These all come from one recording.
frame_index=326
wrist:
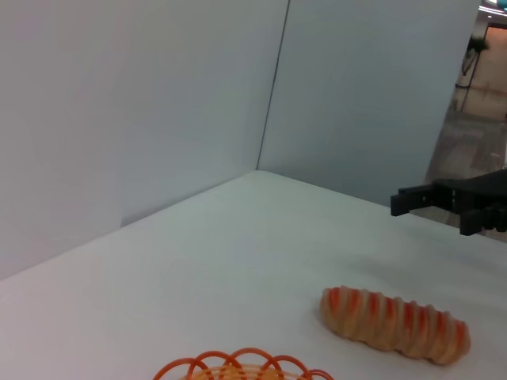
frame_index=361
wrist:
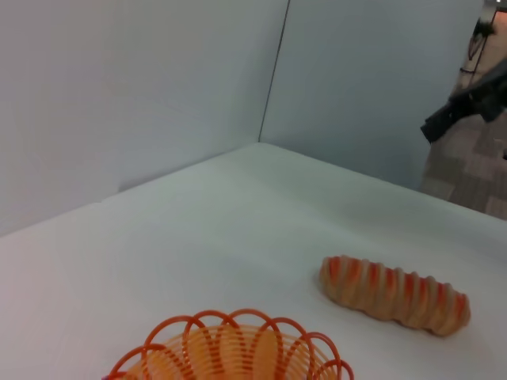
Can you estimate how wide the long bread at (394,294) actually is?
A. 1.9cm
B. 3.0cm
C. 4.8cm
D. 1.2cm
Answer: C
